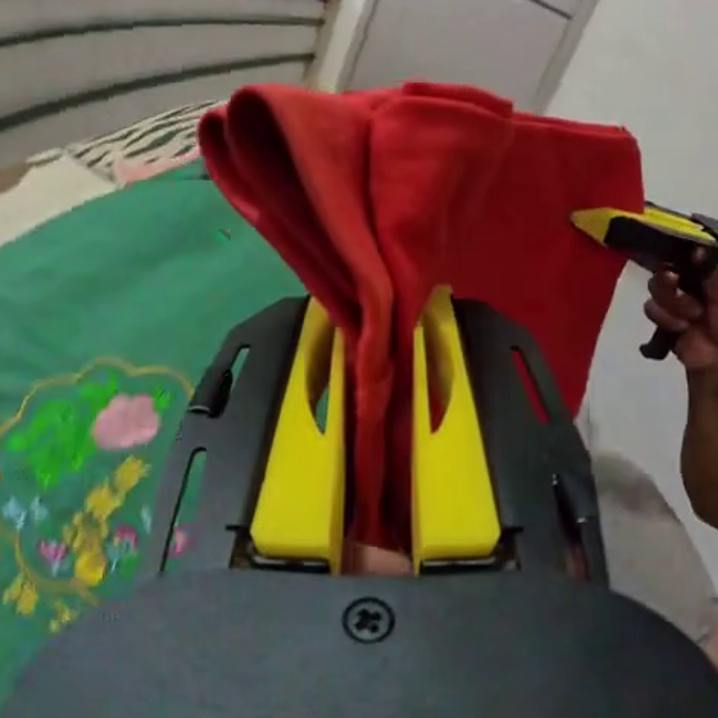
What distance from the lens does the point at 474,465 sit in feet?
0.25

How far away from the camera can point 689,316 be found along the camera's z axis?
0.24 metres

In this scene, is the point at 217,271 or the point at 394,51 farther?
the point at 394,51

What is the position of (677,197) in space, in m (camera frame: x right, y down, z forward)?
(1.786, -0.841, 1.882)

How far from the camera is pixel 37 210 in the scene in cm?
48.6

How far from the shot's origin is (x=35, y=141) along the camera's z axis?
89.2 centimetres

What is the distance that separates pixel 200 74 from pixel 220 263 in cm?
136.5

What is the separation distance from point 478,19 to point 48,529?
2450 millimetres

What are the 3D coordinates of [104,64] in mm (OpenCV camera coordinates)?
(-787, -841, 964)

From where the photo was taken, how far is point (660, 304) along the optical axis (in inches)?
9.90

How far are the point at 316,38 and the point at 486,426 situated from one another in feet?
8.62

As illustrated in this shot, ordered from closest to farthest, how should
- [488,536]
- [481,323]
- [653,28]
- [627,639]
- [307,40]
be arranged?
[627,639]
[488,536]
[481,323]
[653,28]
[307,40]

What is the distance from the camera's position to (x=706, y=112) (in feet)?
5.02

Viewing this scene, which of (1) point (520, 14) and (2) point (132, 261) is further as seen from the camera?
(1) point (520, 14)

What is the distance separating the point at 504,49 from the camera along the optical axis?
1736mm

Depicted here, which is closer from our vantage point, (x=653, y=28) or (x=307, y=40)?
(x=653, y=28)

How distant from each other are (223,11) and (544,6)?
1.53 m

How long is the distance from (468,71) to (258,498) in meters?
2.42

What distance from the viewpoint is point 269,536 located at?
0.225 feet

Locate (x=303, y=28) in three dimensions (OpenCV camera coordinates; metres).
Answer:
(-0.317, -1.691, 1.798)

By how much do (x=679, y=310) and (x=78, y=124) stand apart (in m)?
1.46

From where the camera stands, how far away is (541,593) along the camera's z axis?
0.174 ft

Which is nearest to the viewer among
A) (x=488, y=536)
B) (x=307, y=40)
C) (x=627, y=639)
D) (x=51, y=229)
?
(x=627, y=639)
